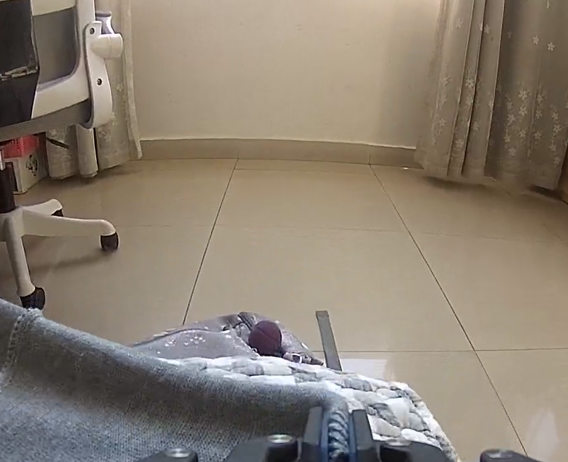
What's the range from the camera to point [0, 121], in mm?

About 792 millimetres.

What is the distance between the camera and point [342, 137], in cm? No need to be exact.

Roughly 204 centimetres.

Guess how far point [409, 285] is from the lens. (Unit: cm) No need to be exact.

112 centimetres from the camera.

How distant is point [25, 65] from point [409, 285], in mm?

Around 1012 millimetres, point to point.

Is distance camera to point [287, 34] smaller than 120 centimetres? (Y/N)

N

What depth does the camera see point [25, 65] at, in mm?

It's roughly 790 millimetres from the lens.

